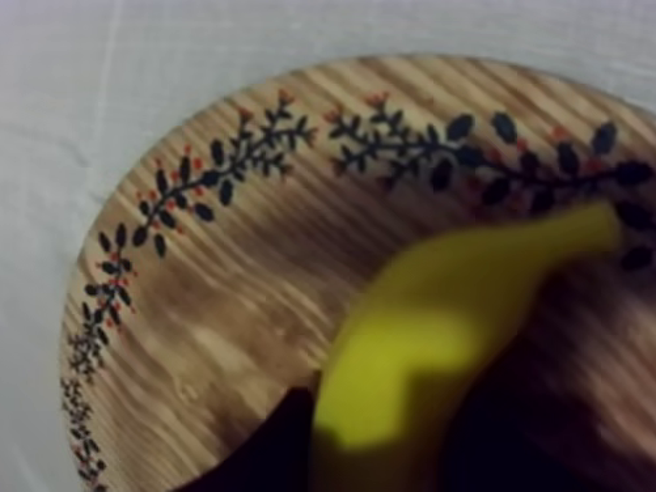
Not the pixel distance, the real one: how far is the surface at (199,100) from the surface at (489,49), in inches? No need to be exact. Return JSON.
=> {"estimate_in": 4}
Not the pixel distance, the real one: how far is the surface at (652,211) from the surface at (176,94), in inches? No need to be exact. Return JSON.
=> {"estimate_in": 6}
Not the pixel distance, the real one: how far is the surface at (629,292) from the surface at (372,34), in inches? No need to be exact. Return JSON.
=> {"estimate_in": 4}
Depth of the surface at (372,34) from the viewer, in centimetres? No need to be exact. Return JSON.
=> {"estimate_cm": 14}
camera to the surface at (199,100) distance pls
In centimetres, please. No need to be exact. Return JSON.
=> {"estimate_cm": 17}
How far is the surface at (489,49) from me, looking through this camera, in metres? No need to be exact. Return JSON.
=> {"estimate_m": 0.12}
